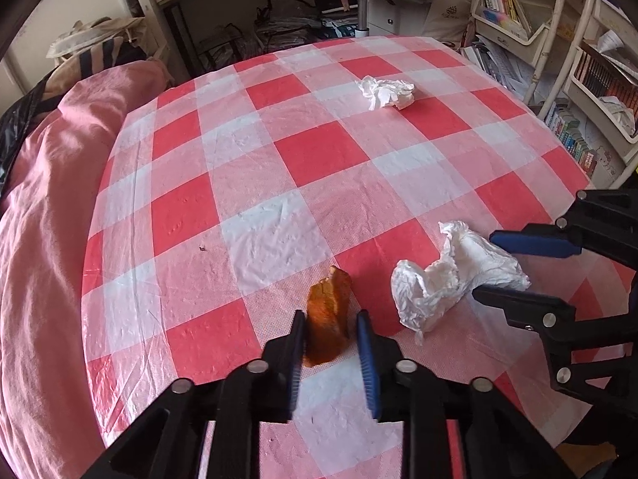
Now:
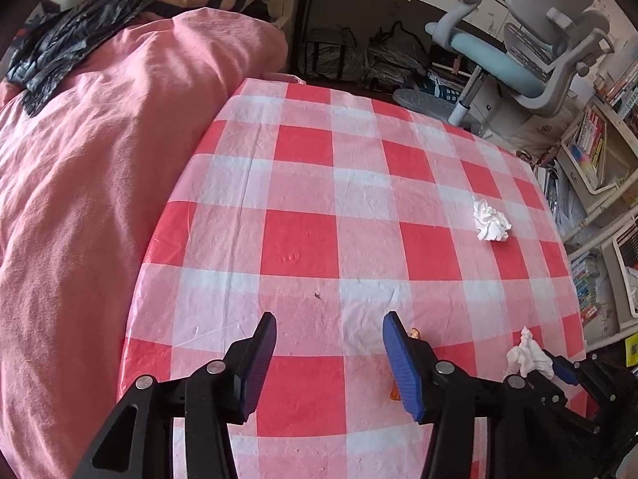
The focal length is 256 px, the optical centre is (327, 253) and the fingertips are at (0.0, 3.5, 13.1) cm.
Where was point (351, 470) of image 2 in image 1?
[307, 435]
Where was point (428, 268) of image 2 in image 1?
[319, 166]
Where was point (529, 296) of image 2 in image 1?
[481, 145]
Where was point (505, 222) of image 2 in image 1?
[405, 85]
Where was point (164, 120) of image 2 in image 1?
[69, 185]
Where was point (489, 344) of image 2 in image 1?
[443, 212]
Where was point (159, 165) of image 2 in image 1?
[74, 219]
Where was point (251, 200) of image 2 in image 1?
[139, 202]
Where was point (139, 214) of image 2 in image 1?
[70, 264]
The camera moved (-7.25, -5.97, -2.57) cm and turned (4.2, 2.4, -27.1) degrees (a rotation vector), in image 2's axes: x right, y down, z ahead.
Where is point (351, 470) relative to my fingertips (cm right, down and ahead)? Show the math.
In image 1: (307, 435)
Lens distortion: too large to triangulate
Depth ≈ 12.2 cm
Right of the camera ≈ 1.5 cm
Down from the camera ≈ 14.3 cm
Offset = (right, down, depth) − fingertips = (1.5, 14.3, 12.2) − (0.0, 3.5, 13.1) = (1.5, 10.8, -0.9) cm
Between the fingers? no
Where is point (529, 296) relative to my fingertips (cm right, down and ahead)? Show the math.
In image 1: (481, 145)
Lens distortion: too large to triangulate
Depth ≈ 21.6 cm
Right of the camera ≈ 22.5 cm
Down from the camera ≈ 4.8 cm
Offset = (right, down, depth) − fingertips = (22.5, 4.8, 21.6) − (0.0, 3.5, 13.1) = (22.5, 1.3, 8.5) cm
Between the fingers? no
